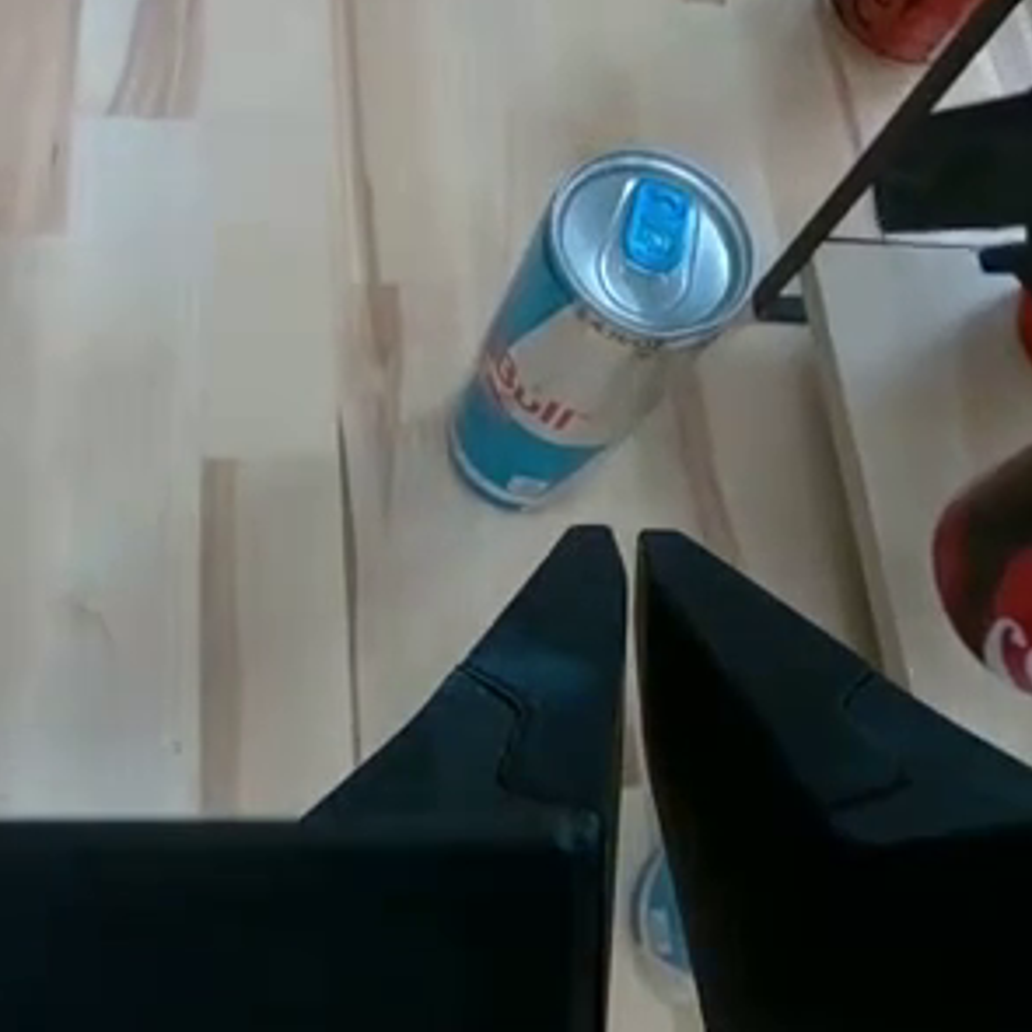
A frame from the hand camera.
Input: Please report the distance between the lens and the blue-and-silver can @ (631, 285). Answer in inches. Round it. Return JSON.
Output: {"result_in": 10}
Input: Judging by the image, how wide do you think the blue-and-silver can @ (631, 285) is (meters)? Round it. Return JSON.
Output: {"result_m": 0.05}
